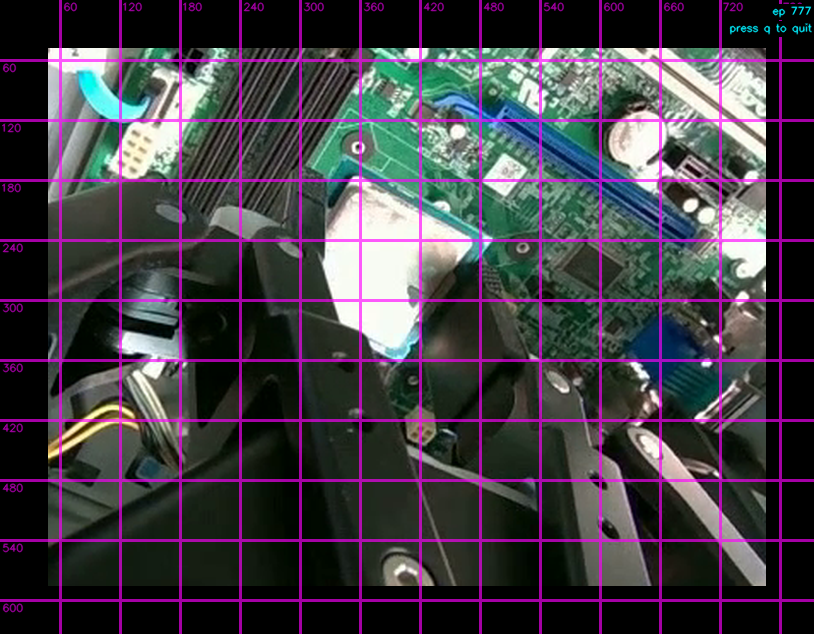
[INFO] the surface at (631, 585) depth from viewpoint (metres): 0.08
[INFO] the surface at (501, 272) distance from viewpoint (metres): 0.27
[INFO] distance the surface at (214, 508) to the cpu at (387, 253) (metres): 0.09
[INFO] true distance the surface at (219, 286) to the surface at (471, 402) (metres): 0.06
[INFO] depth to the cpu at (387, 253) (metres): 0.15
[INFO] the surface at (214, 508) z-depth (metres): 0.07
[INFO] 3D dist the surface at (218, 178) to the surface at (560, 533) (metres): 0.19
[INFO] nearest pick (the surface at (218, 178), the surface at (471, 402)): surface at (471, 402)
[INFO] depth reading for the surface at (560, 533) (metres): 0.09
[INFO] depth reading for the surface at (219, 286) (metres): 0.10
